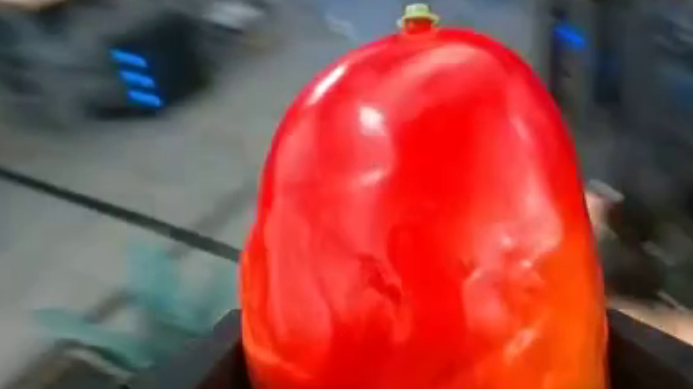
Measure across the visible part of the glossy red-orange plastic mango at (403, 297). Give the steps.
Physical size ≈ 5.4 cm
Edges: (242, 308), (601, 284)
Size in the image = √((601 − 242)² + (308 − 284)²) = 360 px
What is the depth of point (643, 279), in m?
0.66
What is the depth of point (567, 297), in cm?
8.2
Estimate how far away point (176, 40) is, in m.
3.39
